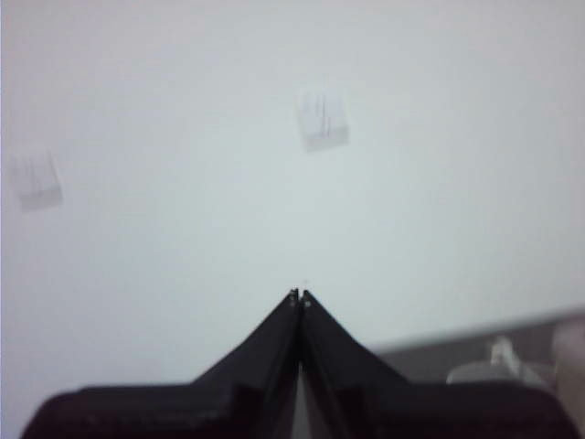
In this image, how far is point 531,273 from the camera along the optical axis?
86.4 centimetres

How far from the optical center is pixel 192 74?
30.82 inches

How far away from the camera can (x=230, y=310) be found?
2.788 ft

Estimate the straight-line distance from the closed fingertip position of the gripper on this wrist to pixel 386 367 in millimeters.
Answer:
53

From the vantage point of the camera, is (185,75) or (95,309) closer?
(185,75)

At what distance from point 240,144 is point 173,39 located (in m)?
0.225

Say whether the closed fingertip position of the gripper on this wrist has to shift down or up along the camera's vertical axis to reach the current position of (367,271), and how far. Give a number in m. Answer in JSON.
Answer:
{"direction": "down", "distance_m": 0.078}

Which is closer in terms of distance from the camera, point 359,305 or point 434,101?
point 434,101

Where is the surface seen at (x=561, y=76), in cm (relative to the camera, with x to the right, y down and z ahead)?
(51.1, -27.9, 80.9)

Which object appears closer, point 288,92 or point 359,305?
point 288,92

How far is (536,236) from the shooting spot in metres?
0.851

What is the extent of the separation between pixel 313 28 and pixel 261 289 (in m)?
0.515

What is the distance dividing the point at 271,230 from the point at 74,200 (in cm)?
38.5

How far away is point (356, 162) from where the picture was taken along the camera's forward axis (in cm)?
81.4

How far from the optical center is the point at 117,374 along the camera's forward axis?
861 mm

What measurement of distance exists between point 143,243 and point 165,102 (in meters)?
0.276

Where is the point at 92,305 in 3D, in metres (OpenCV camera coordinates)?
(-0.414, 0.171, 0.837)

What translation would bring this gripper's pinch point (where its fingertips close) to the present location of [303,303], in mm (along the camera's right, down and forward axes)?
(2, -3, -12)

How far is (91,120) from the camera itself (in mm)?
788

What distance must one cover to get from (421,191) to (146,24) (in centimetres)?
61.0

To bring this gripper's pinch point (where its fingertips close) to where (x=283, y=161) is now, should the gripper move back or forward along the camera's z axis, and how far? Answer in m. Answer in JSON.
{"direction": "forward", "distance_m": 0.677}

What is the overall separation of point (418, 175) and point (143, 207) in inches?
21.42

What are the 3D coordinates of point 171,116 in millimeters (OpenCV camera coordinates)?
(-243, -197, 792)

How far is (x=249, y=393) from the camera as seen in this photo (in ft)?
0.214

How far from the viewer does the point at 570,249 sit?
2.817 feet
